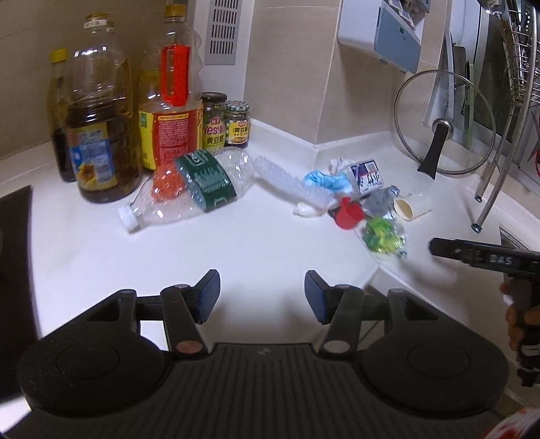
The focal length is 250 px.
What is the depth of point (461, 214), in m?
0.469
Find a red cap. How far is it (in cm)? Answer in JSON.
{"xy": [349, 214], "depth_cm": 35.1}
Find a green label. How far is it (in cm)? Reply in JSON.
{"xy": [201, 171], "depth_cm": 35.2}
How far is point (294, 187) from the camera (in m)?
0.359
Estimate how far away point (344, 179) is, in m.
0.372
